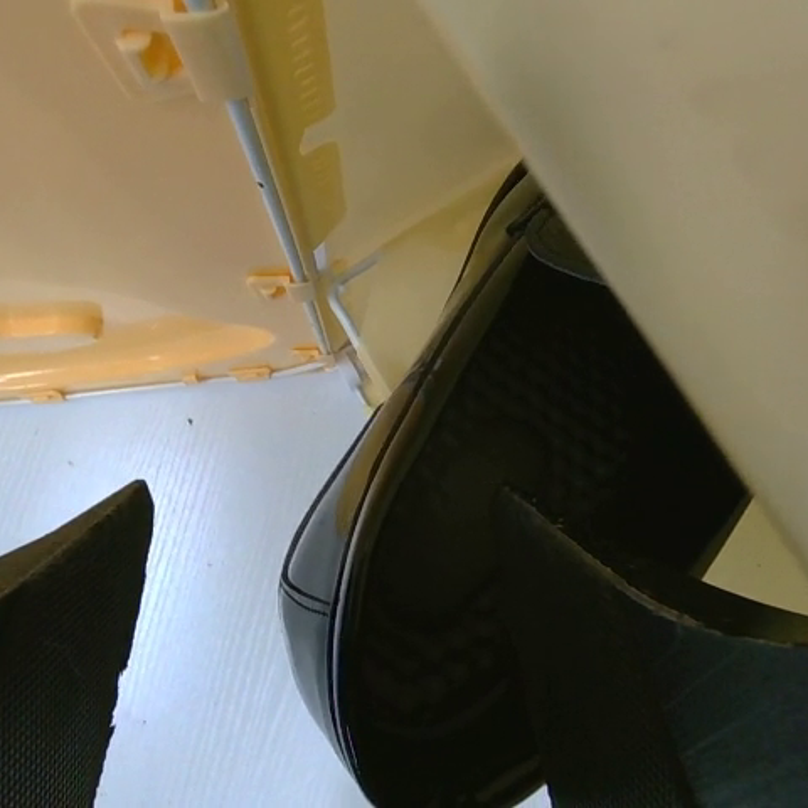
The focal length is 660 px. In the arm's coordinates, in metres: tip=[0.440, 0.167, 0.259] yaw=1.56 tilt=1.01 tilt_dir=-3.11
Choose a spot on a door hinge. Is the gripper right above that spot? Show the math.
Door hinge: at (275, 204)
Going straight down, the gripper lands at: (351, 501)
Error right in the picture ~ -0.009 m
Error up in the picture ~ 0.066 m
Picture right, in the arm's axes = (cos(yaw), sin(yaw)) = (cos(1.56), sin(1.56)) = (0.011, 1.000)
Picture up, in the arm's axes = (-sin(yaw), cos(yaw)) = (-1.000, 0.011)
Move = error right * picture right + error up * picture up = -0.009 * (0.011, 1.000) + 0.066 * (-1.000, 0.011) = (-0.066, -0.008) m
New position = tip + move = (0.440, 0.167) + (-0.066, -0.008) = (0.374, 0.159) m
Length of the move = sqrt((-0.066)**2 + (-0.008)**2) = 0.066 m
Lined up (within 0.02 m)? 0.066 >= 0.02, so no
